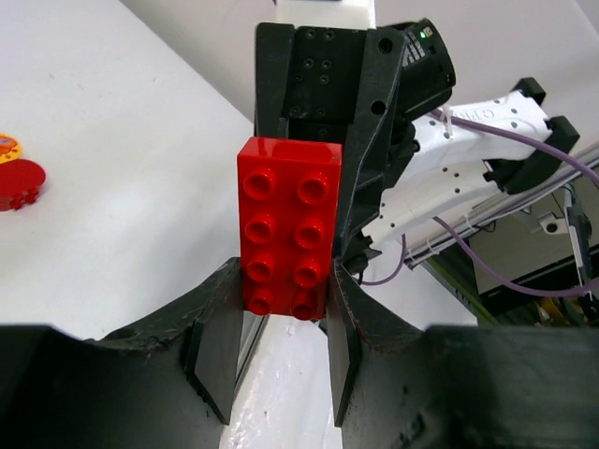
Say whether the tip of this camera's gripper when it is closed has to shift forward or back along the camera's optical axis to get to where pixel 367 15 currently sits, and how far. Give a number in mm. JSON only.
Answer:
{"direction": "forward", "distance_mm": 56}

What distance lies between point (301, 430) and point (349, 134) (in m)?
0.446

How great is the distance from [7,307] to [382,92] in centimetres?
39.6

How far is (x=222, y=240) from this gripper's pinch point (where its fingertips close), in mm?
445

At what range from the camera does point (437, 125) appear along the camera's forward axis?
14.53 inches

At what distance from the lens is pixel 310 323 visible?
60.3cm

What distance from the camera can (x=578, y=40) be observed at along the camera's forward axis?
23.65 inches

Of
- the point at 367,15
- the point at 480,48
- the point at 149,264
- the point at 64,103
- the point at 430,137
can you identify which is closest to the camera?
the point at 367,15

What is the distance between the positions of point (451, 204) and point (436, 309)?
49.5 cm

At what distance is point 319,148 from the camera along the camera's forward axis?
0.117 m

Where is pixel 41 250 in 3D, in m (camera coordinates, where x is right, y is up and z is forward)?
(-0.285, -0.025, 0.401)

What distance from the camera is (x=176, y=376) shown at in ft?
0.212

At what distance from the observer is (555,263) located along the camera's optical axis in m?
2.721

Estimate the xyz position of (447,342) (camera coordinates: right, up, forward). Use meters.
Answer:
(0.014, -0.011, 0.033)

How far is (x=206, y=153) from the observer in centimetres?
66.1

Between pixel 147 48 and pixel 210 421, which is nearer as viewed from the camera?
pixel 210 421

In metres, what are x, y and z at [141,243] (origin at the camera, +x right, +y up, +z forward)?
(-0.209, -0.021, 0.485)

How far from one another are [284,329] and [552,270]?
287.5cm

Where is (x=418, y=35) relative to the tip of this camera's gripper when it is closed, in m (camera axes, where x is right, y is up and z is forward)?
(0.093, 0.157, 0.116)

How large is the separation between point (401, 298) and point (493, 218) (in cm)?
26.4

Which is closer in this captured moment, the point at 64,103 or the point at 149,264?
the point at 149,264

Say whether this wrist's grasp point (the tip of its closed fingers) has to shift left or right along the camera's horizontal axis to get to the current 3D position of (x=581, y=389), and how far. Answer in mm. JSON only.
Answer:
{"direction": "right", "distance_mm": 29}

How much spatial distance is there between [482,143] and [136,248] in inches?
17.01

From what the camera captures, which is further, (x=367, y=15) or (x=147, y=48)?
(x=147, y=48)

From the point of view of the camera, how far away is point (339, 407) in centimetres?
8.8

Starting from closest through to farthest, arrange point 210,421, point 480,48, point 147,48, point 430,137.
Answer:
point 210,421 → point 430,137 → point 480,48 → point 147,48

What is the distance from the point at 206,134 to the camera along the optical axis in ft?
2.261
